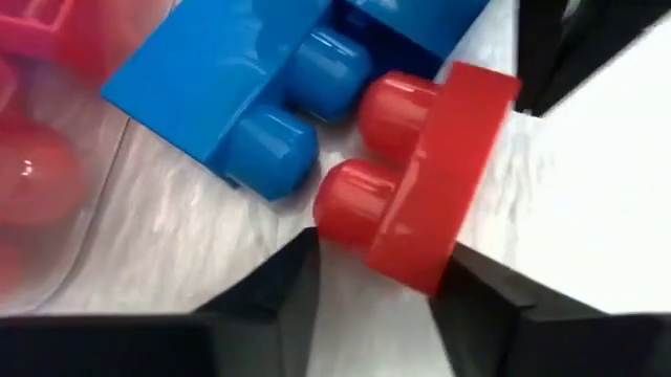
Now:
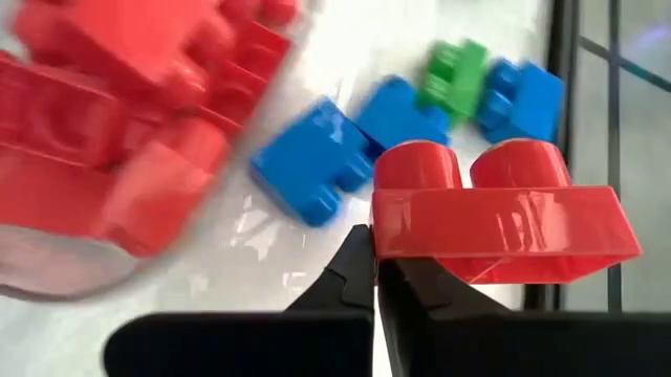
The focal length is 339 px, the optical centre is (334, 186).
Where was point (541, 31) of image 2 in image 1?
out of view
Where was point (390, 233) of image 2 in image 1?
moved
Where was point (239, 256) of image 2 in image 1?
[181, 293]
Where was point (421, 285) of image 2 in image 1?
on the gripper
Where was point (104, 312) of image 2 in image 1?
out of view
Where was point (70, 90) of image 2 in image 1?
out of view
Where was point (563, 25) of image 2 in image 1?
out of view
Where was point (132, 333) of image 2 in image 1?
on the gripper
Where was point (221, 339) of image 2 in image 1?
on the gripper
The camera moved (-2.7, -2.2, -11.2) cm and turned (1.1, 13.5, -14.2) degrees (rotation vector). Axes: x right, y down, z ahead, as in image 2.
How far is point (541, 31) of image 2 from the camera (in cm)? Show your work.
Same point in image 1: out of view, so can't triangulate
Estimated depth: about 34.2 cm
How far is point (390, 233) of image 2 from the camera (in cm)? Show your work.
Same point in image 1: it moved, so can't triangulate
Estimated depth: about 8.6 cm
